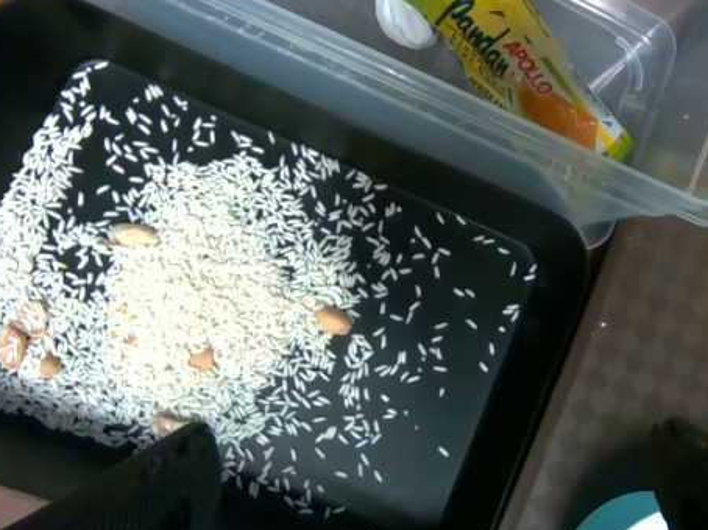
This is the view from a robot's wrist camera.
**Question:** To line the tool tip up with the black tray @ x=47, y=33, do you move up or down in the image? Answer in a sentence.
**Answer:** Shift up.

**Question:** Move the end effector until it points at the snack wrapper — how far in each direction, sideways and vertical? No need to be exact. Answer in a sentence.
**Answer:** Jog 26 mm to the right and 72 mm up.

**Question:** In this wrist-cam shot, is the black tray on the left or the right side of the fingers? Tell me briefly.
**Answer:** Left.

